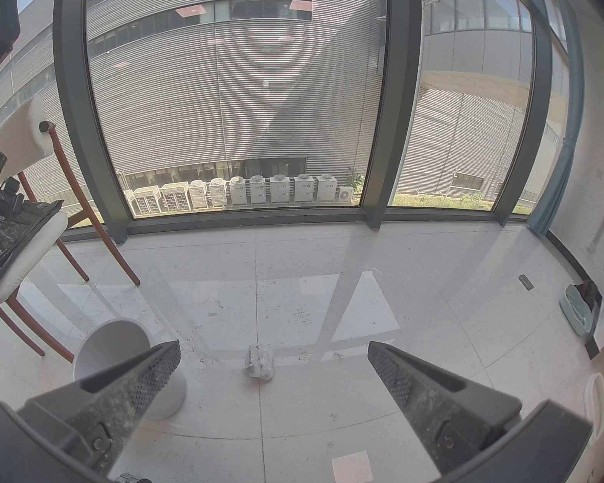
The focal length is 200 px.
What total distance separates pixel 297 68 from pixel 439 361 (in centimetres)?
126.5

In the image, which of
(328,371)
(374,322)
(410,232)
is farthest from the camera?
(410,232)

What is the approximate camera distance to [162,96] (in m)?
0.642

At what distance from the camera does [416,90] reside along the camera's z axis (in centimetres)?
82.3

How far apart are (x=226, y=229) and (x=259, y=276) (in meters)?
0.386

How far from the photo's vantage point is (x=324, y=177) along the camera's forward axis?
107.4 centimetres

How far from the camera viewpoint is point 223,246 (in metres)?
0.915

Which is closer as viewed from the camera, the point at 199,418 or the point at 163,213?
the point at 199,418

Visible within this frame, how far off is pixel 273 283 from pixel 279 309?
12.5 centimetres

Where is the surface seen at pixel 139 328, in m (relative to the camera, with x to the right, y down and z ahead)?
(-0.359, 0.196, 0.331)

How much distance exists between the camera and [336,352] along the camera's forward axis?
0.577 meters

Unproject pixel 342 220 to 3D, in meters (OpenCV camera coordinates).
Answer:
(0.239, -0.120, 1.157)

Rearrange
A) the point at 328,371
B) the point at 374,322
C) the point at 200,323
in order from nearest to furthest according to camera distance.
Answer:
1. the point at 328,371
2. the point at 200,323
3. the point at 374,322

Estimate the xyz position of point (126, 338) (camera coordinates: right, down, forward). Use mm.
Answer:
(-432, 244, 348)

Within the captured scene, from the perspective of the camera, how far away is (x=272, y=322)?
0.642 m

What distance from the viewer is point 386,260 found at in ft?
3.052

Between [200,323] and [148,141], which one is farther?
[148,141]

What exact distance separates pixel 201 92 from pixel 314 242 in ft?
2.880

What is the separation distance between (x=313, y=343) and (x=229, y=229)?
719 mm

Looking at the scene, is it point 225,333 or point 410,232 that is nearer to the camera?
point 225,333

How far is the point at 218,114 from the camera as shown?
2.509ft

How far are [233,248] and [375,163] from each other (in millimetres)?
851

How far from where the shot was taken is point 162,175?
0.863 metres
